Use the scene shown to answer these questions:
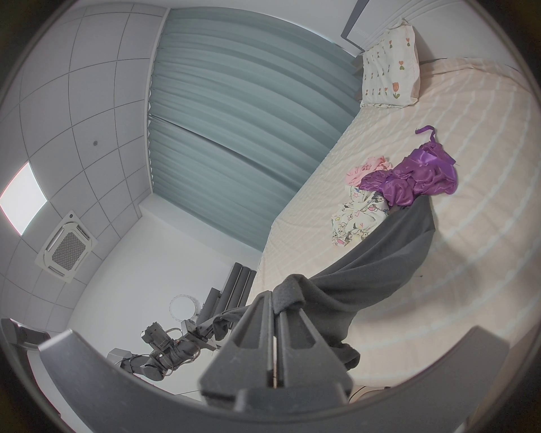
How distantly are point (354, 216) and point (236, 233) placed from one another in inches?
106.98

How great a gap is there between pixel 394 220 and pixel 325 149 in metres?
1.45

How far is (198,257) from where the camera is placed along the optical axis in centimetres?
273.5

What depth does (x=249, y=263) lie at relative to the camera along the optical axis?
9.407 feet

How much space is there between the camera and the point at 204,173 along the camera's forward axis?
6.864 feet

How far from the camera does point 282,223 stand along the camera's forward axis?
151.5 centimetres

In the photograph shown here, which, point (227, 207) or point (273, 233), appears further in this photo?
point (227, 207)

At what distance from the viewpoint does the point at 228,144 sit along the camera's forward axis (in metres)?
1.70

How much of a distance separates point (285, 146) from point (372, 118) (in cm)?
102.8

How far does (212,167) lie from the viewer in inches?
77.83

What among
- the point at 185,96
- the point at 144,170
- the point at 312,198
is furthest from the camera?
the point at 144,170

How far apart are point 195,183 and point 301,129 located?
1860mm

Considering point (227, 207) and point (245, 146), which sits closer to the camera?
point (245, 146)

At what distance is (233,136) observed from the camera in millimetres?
1615

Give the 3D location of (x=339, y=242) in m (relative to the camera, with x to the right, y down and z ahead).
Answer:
(0.263, 0.095, 0.514)

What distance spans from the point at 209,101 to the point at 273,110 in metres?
0.78

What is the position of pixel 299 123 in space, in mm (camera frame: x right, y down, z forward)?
(311, -980, 1367)

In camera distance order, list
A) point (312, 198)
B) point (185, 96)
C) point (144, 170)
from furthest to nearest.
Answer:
point (144, 170), point (185, 96), point (312, 198)

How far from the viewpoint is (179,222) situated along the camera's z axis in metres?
2.67

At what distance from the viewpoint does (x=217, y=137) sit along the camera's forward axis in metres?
1.66

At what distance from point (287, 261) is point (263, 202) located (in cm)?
139.9

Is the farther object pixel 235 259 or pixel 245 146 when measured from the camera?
pixel 235 259

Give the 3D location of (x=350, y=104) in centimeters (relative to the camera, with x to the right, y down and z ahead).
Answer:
(79.3, -111.4, 110.6)
